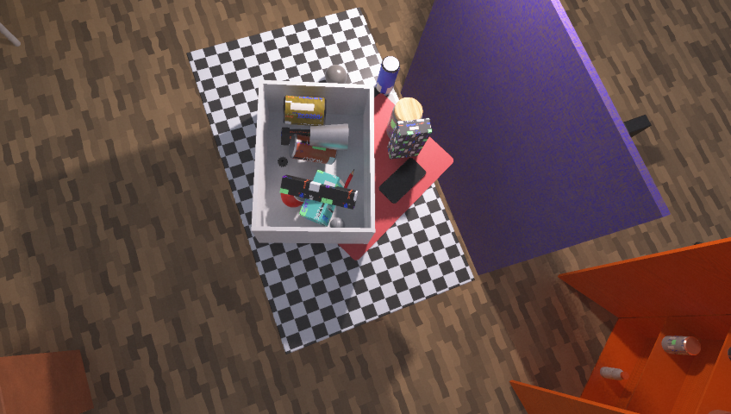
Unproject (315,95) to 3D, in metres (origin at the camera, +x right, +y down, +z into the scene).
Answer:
(-0.136, -0.306, 1.304)

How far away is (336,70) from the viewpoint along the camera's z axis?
4.556 ft

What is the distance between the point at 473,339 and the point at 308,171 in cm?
116.6

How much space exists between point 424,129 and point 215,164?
4.007ft

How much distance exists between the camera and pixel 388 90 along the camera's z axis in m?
1.432

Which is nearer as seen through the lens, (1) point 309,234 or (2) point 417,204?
(1) point 309,234

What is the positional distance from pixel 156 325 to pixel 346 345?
78.7 cm

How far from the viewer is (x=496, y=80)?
146.0 cm

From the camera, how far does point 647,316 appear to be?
1965mm

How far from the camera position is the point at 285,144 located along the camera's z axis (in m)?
1.347

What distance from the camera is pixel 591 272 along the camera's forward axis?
192.8 centimetres

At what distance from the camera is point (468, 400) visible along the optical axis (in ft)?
6.588

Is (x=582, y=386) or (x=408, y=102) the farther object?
(x=582, y=386)

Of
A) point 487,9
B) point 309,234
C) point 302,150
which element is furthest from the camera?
point 487,9

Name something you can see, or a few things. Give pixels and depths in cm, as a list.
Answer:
- phone [402, 180]: 138.7 cm
- cup [330, 136]: 123.4 cm
- can [310, 152]: 128.0 cm

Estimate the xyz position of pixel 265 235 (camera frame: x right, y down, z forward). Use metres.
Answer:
(-0.253, 0.071, 1.200)

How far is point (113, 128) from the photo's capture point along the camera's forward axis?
2.133m

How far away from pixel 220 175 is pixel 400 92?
37.05 inches
